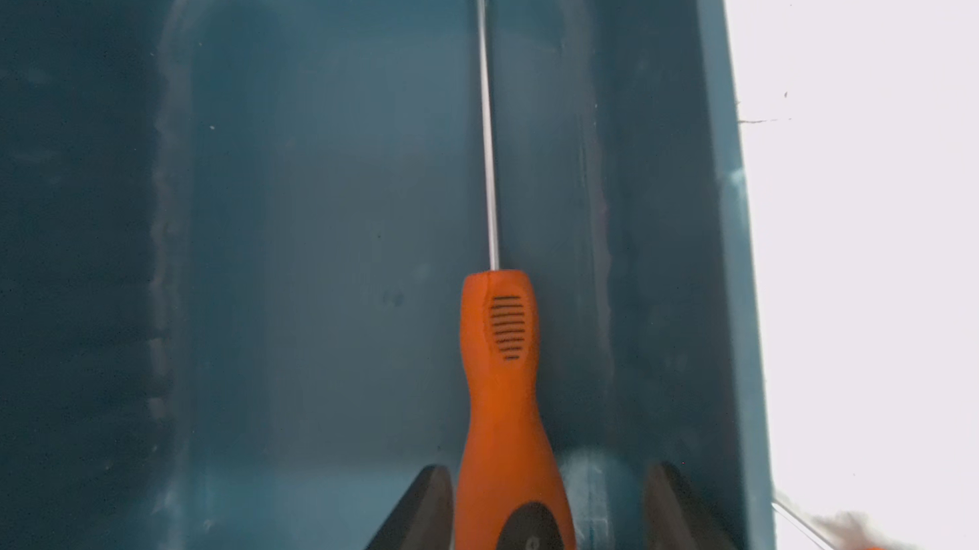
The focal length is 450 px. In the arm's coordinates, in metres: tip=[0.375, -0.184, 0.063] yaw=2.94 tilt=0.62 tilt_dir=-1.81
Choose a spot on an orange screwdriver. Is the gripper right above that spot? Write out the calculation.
Orange screwdriver: pixel (499, 383)
Spot straight below the gripper: (521, 470)
Offset right in the image ≈ -0.005 m
Offset up in the image ≈ 0.014 m
Image right, in the arm's axes = (cos(yaw), sin(yaw)) = (cos(2.94), sin(2.94)) = (-0.980, 0.200)
Image up, in the arm's axes = (-sin(yaw), cos(yaw)) = (-0.200, -0.980)
Move = offset right × image right + offset up × image up = -0.005 × (-0.980, 0.200) + 0.014 × (-0.200, -0.980) = (0.002, -0.015) m
Target = tip + move = (0.375, -0.184) + (0.002, -0.015) = (0.377, -0.199) m
Distance to move = √(0.002² + (-0.015)²) = 0.015 m
Lined up (within 0.02 m)? 0.015 < 0.02, so yes
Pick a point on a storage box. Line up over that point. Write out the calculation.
Storage box: pixel (713, 70)
Spot straight below the gripper: (521, 470)
Offset right in the image ≈ 0.037 m
Offset up in the image ≈ 0.074 m
Image right, in the arm's axes = (cos(yaw), sin(yaw)) = (cos(2.94), sin(2.94)) = (-0.980, 0.200)
Image up, in the arm's axes = (-sin(yaw), cos(yaw)) = (-0.200, -0.980)
Move = offset right × image right + offset up × image up = 0.037 × (-0.980, 0.200) + 0.074 × (-0.200, -0.980) = (-0.051, -0.065) m
Target = tip + move = (0.375, -0.184) + (-0.051, -0.065) = (0.324, -0.249) m
Distance to move = √((-0.051)² + (-0.065)²) = 0.083 m
Lined up before the move (within 0.02 m)? 0.083 ≥ 0.02, so no
